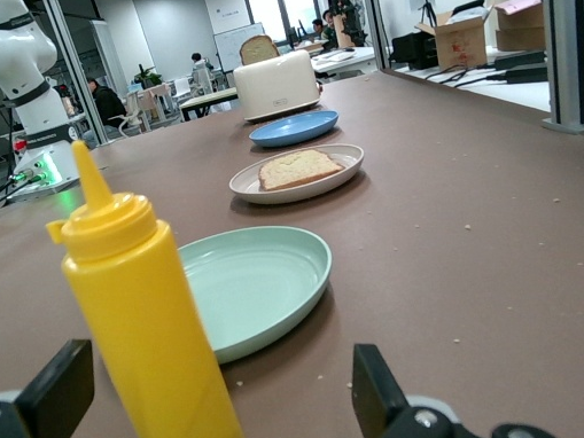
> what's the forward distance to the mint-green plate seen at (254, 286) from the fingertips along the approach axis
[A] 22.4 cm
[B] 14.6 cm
[A]
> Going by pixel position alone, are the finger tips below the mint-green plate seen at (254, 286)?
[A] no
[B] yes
[B]
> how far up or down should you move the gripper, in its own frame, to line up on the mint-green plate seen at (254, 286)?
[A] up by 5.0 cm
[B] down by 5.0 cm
[B]
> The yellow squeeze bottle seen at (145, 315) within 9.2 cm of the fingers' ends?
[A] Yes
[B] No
[A]
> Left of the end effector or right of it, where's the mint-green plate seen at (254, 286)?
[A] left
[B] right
[B]
